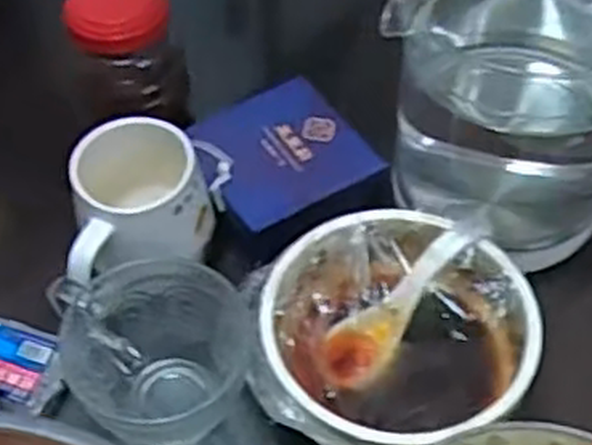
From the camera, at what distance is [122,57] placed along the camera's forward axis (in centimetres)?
64.9

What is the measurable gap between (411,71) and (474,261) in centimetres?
11.8

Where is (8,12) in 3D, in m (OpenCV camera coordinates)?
(-0.387, -0.284, 1.227)

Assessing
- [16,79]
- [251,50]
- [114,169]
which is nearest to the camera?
[114,169]

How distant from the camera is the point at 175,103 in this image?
2.324 feet

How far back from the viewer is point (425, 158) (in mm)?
618

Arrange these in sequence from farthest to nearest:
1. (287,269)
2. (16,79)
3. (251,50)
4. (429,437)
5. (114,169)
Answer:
(251,50)
(16,79)
(114,169)
(287,269)
(429,437)

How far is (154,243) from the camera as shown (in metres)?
0.582

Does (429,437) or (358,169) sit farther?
(358,169)

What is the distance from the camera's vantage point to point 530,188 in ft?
2.081

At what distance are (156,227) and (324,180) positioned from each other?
0.415 feet

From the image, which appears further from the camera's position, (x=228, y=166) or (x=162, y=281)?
(x=228, y=166)

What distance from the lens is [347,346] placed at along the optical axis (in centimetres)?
54.5

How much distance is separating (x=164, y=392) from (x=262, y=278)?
0.098m

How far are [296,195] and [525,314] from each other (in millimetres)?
183

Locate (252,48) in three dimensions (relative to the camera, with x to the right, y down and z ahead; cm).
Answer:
(-9.4, -37.3, 199.2)

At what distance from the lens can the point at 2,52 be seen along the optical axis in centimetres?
124.2

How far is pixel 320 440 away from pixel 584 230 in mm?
244

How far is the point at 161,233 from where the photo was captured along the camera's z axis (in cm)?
58.3

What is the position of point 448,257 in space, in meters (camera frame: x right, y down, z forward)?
(0.089, 0.021, 0.546)

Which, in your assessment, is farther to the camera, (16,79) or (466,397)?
(16,79)

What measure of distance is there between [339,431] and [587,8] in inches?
11.01

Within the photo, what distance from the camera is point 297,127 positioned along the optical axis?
2.158 ft
